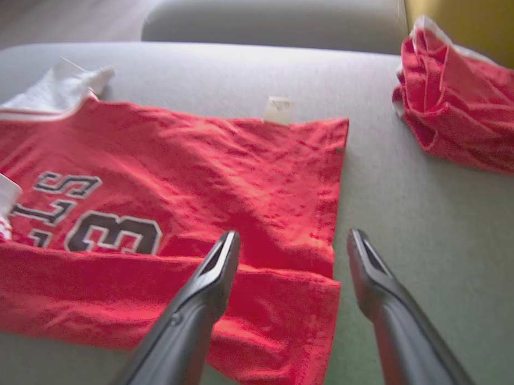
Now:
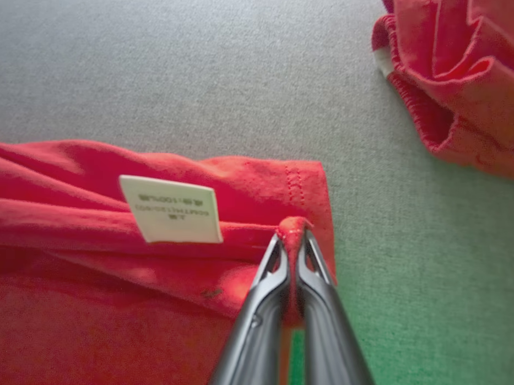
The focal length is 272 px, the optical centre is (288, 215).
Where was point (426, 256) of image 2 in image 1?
[422, 198]
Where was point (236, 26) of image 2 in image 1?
[312, 87]
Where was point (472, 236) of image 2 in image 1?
[447, 190]
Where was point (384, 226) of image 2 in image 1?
[401, 185]
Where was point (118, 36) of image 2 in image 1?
[240, 89]
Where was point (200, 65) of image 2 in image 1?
[294, 107]
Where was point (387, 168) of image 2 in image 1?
[401, 159]
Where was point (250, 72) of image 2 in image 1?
[323, 111]
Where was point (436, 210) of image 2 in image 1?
[428, 178]
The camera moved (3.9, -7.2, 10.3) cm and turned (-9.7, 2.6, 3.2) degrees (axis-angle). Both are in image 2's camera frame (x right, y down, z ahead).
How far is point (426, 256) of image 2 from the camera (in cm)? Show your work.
In image 1: (422, 198)
Lens distortion: small
Without the rotation = (422, 198) rotated by (9.7, -2.6, -3.2) degrees = (408, 144)
Shift in y = 144 - 256 = -112 px
Pixels from centre = 144 - 215 = -71 px
Depth = (focal length * move down - pixels from centre * move ahead) / shift = (272 * (-7.2) - (-71) * 10.3) / (-112) = (-1958.4 - (-731.3)) / (-112) = -1227.1 / (-112) = 11.0 cm
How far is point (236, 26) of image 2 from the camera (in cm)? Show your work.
In image 1: (312, 87)
Lens distortion: small
Without the rotation = (312, 87) rotated by (9.7, -2.6, -3.2) degrees = (292, 25)
Shift in x = 292 - 236 = 56 px
Pixels from centre = 292 - 288 = 4 px
Depth = (focal length * move right - pixels from centre * move ahead) / shift = (272 * 3.9 - 4 * 10.3) / 56 = (1060.8 - 41.2) / 56 = 1019.6 / 56 = 18.2 cm
